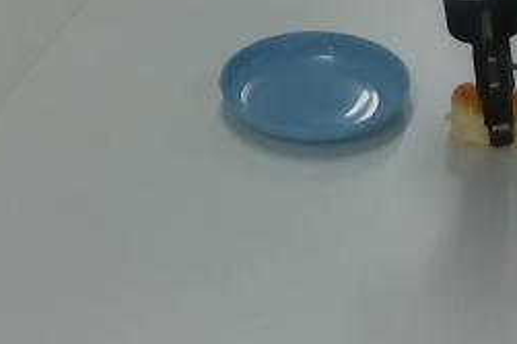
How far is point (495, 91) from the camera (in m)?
1.146
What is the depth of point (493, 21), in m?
1.132
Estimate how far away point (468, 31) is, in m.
1.148
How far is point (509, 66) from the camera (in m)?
1.177
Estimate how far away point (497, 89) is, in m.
1.144
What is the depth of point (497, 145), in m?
1.221
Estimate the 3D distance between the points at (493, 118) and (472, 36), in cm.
8.5
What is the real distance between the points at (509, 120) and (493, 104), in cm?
2.9
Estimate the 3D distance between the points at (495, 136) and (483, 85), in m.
0.086
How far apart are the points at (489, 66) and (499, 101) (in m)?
0.034
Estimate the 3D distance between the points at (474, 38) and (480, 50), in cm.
1.5
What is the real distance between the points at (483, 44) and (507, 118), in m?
0.076
